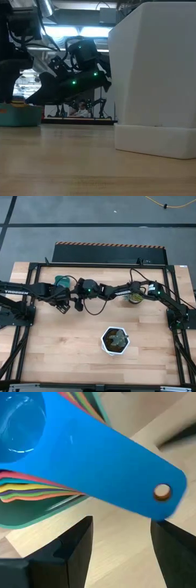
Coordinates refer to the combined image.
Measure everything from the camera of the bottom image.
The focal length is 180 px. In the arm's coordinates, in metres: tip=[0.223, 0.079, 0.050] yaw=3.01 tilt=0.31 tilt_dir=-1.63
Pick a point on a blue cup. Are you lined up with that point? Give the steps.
Blue cup: pixel (11, 430)
Spot straight below the gripper: (117, 509)
Offset right in the picture ≈ -0.067 m
Offset up in the picture ≈ 0.058 m
Picture right, in the arm's axes = (cos(yaw), sin(yaw)) = (cos(3.01), sin(3.01)) = (-0.991, 0.131)
Picture up, in the arm's axes = (-sin(yaw), cos(yaw)) = (-0.131, -0.991)
Move = offset right × picture right + offset up × picture up = -0.067 × (-0.991, 0.131) + 0.058 × (-0.131, -0.991) = (0.059, -0.066) m
New position = tip + move = (0.223, 0.079) + (0.059, -0.066) = (0.282, 0.013) m
Length of the move = √(0.059² + (-0.066)²) = 0.089 m
Lined up (within 0.02 m)? 0.089 ≥ 0.02, so no
